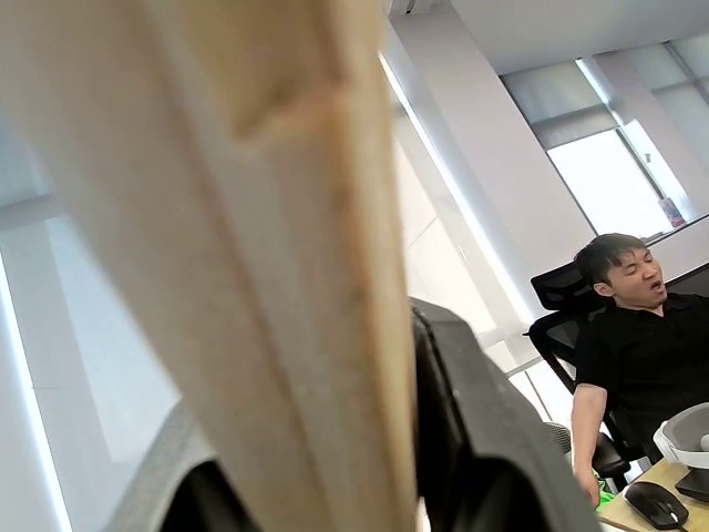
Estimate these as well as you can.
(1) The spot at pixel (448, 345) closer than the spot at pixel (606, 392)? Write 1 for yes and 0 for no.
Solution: 1
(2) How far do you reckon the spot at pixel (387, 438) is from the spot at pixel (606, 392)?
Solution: 128.5 cm
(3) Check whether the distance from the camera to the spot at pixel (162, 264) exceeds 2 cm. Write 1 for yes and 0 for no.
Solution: 1
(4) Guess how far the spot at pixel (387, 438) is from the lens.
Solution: 5.8 cm
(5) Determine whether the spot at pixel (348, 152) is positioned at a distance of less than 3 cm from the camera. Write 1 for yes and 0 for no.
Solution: 0
